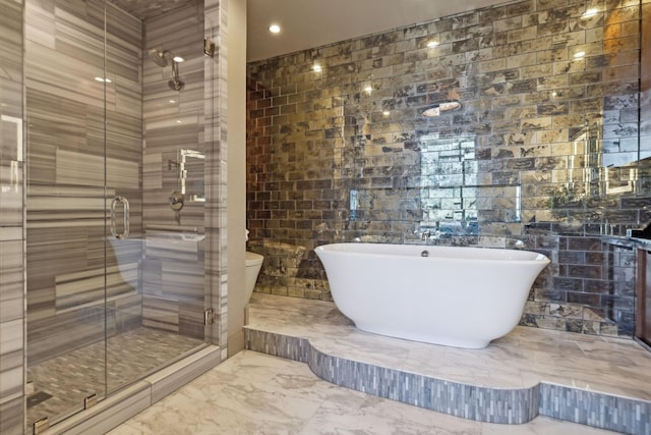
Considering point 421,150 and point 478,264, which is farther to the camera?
point 421,150

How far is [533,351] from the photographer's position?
214cm

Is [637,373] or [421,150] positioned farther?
[421,150]

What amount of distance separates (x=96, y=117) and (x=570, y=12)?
3905mm

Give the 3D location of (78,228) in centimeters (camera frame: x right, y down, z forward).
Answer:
(-192, 9, 248)

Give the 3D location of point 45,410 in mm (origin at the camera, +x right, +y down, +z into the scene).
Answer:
(-1306, 896, 1485)

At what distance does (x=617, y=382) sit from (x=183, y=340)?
2.72 metres

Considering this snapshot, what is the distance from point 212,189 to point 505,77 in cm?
258

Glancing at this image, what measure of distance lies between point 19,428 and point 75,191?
173 centimetres

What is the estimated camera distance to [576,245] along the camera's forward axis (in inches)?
100

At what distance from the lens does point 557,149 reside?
2576 mm

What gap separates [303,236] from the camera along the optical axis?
351cm

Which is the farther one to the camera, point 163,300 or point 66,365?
point 163,300

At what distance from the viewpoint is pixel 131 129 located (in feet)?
9.13

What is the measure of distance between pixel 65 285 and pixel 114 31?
204cm

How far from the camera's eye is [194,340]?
232cm

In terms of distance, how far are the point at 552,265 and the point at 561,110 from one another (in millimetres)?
1249

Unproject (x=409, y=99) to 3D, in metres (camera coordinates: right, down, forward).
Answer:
(0.80, -1.13, 3.05)

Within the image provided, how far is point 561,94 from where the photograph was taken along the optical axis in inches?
101

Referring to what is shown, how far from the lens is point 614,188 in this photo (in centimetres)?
243

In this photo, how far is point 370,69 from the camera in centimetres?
319
